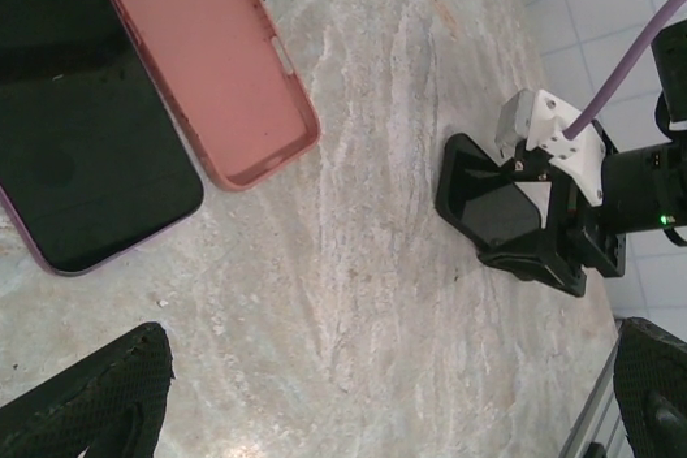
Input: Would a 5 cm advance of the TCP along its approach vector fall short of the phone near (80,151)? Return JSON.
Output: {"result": true}
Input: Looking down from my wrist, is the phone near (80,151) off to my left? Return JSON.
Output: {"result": true}
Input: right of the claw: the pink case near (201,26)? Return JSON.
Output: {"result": false}
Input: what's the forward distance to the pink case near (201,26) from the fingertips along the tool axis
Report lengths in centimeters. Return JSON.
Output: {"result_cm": 19.1}
